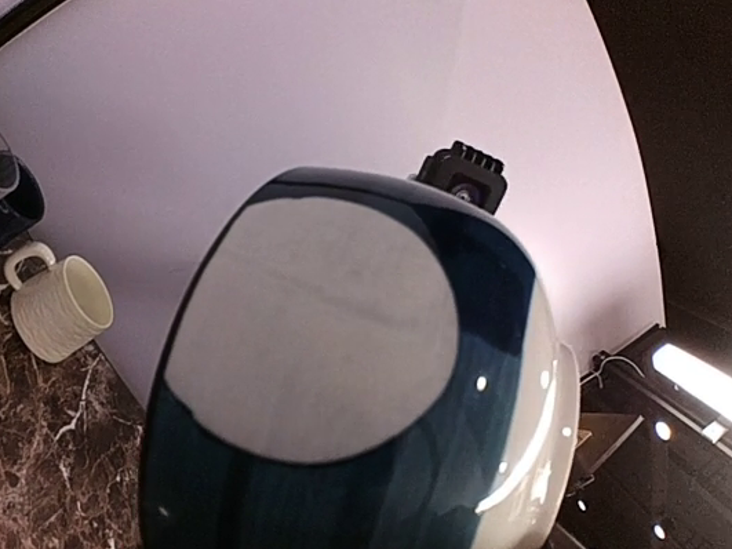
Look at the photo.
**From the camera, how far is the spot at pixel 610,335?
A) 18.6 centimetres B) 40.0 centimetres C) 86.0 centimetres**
C) 86.0 centimetres

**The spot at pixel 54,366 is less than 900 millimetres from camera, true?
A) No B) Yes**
B) Yes

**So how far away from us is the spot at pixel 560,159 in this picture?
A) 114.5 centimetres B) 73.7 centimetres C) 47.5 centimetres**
B) 73.7 centimetres

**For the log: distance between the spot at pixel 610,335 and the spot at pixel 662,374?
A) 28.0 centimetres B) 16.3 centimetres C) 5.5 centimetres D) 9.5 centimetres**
B) 16.3 centimetres

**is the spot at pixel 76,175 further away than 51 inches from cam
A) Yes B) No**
B) No

